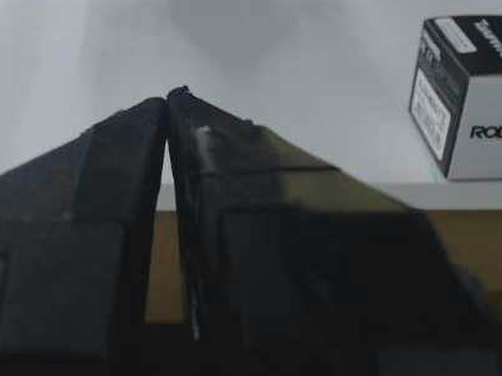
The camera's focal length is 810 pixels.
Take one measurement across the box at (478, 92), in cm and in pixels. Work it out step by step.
Actual size ≈ 7.9 cm
Edge pixels: (478, 15), (478, 180)
Apparent size = 180 − 15 = 165 px
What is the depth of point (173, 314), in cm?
42.9
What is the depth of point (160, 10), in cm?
51.9
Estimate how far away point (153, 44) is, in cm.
48.1
